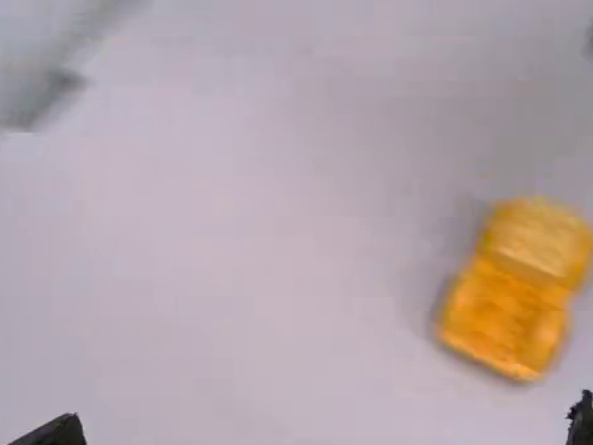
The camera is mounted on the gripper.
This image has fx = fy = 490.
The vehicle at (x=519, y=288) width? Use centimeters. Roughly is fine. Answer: 5 cm
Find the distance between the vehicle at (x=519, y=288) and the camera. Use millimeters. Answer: 252 mm
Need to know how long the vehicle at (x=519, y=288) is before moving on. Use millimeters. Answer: 93 mm
